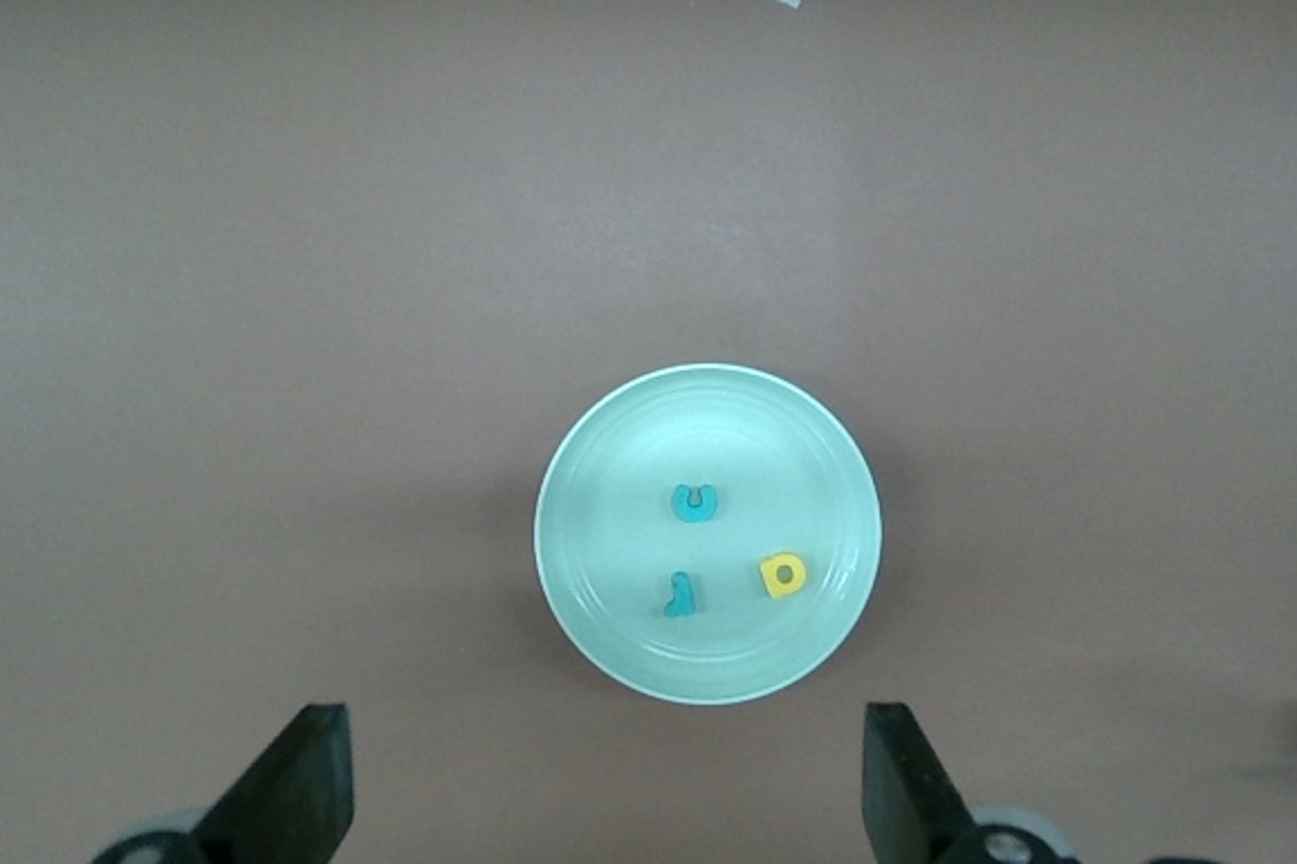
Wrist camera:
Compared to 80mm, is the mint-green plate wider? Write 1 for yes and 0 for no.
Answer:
1
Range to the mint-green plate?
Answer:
512mm from the camera.
